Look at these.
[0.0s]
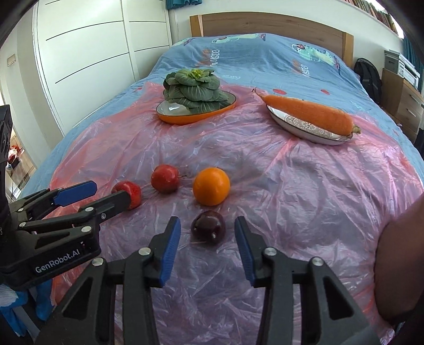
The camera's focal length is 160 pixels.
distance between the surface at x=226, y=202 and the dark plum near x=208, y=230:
4.3 centimetres
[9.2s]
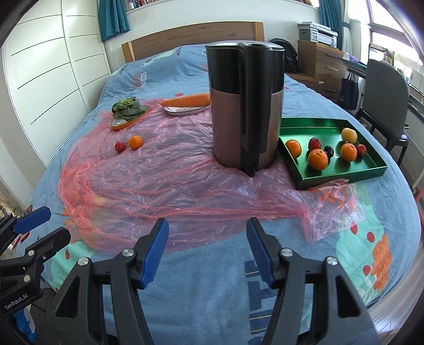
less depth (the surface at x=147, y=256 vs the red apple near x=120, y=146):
the surface at x=147, y=256
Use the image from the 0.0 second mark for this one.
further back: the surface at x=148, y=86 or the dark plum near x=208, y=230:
the surface at x=148, y=86
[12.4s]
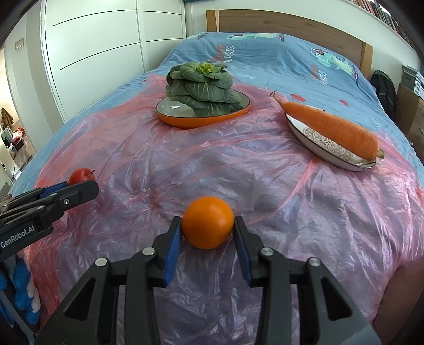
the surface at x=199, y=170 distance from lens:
16.5 centimetres
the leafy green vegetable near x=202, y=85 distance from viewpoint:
22.8 centimetres
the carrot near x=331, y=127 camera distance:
18.5 centimetres
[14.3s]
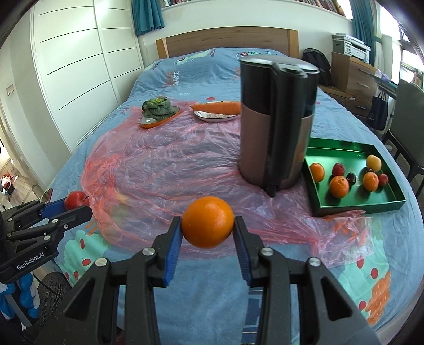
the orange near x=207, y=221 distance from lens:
10.1 centimetres
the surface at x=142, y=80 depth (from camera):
113.6 centimetres
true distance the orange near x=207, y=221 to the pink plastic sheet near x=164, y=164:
32.2 centimetres
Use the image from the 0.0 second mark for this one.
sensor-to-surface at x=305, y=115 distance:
23.9 centimetres
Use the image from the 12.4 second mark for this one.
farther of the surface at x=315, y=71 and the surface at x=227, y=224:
the surface at x=315, y=71
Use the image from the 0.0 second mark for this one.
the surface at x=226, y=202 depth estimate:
16.4 centimetres
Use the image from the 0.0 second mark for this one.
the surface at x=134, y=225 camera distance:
15.5 centimetres
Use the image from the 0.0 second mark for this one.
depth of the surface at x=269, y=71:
61.0 centimetres
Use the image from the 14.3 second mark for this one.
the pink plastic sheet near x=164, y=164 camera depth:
39.9 centimetres
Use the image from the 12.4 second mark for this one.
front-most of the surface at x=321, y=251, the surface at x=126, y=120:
the surface at x=321, y=251
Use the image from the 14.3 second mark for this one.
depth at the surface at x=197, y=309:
17.6 centimetres
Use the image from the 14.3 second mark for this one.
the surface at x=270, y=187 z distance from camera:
29.0 centimetres
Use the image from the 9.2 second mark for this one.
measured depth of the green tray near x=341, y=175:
23.4 centimetres
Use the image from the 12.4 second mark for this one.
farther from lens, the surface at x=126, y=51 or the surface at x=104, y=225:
the surface at x=126, y=51
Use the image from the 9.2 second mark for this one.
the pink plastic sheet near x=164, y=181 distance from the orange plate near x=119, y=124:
42.1 centimetres
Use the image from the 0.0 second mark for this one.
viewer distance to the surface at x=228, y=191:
16.2 centimetres
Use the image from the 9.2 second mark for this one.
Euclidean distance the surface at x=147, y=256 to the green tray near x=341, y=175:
33.5 centimetres
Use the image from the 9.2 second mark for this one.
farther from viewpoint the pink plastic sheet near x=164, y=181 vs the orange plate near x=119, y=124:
the orange plate
